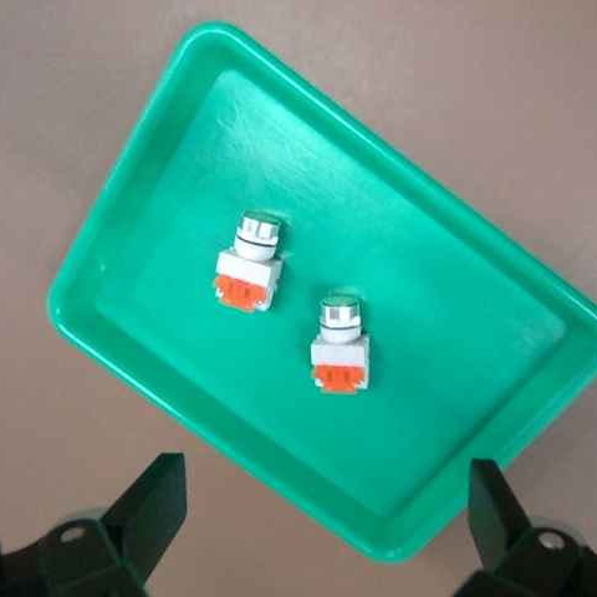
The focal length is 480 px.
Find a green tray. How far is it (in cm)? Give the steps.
Pixel: (485, 342)
Endpoints: (120, 158), (509, 460)
Size in the image = √((509 − 120)² + (460 − 158)²) = 492 px
Real size ≈ 33.5 cm
Depth = focal length × real size / size in the image = 480 × 33.5 / 492 = 32.7 cm
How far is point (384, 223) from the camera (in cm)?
33.1
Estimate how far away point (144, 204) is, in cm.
34.8
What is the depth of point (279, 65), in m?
0.293
